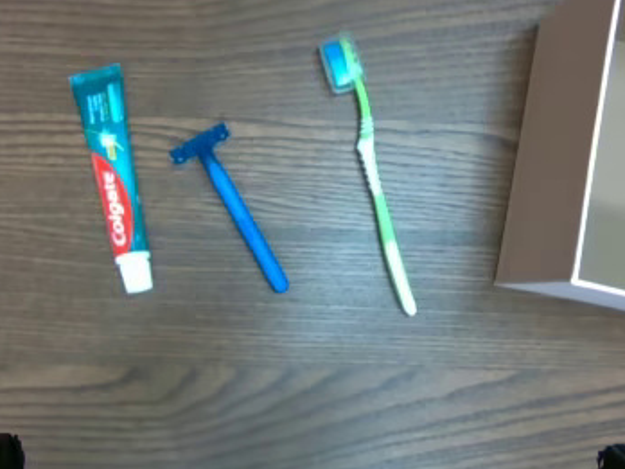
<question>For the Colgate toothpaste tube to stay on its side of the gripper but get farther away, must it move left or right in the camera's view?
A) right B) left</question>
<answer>B) left</answer>
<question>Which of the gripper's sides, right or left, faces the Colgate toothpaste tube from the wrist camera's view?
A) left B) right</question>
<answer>A) left</answer>
